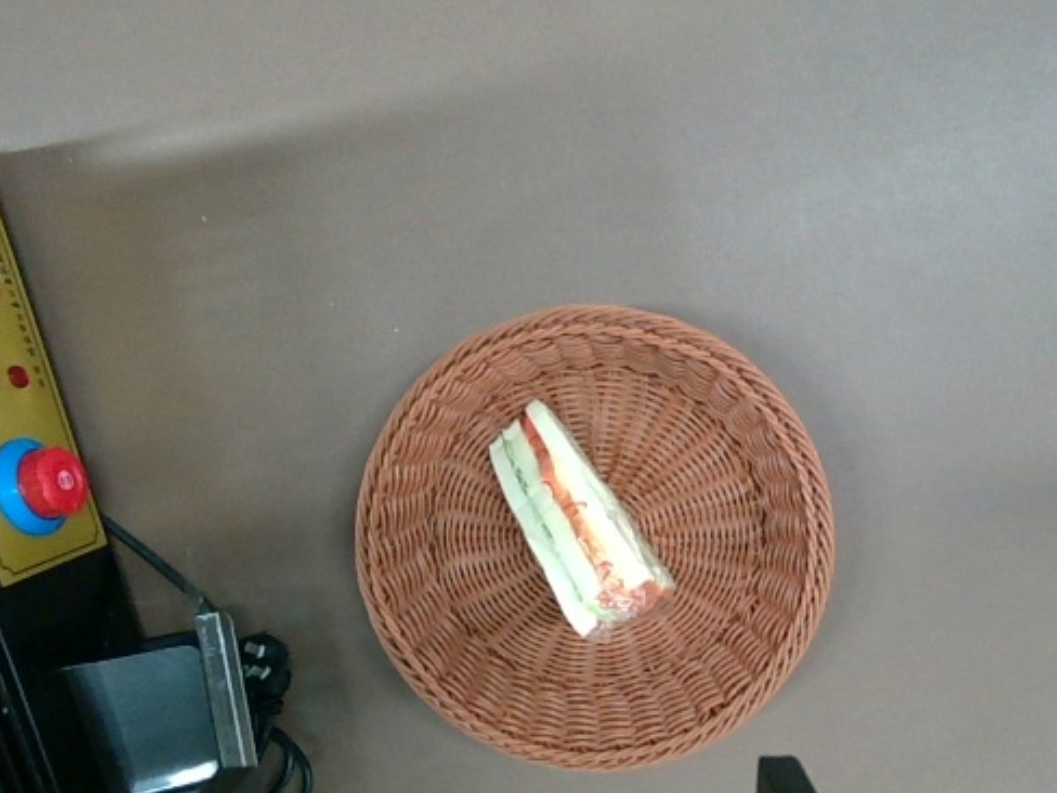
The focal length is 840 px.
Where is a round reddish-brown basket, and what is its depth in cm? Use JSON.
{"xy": [449, 625], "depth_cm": 56.2}
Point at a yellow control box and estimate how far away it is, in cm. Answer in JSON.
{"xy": [11, 447], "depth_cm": 48.2}
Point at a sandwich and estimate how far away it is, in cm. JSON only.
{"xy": [577, 525], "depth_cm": 46.5}
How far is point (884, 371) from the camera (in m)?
0.548
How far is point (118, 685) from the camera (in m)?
0.529
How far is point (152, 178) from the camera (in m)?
0.526
